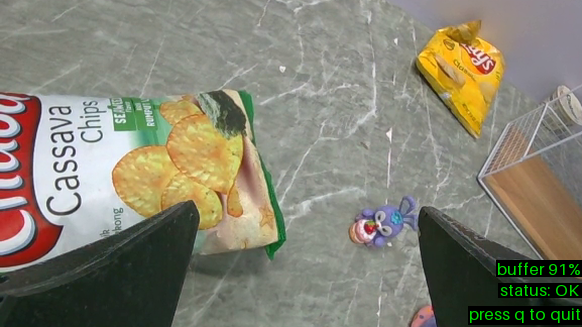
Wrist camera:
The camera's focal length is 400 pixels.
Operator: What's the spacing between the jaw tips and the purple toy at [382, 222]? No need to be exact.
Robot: About 12 in
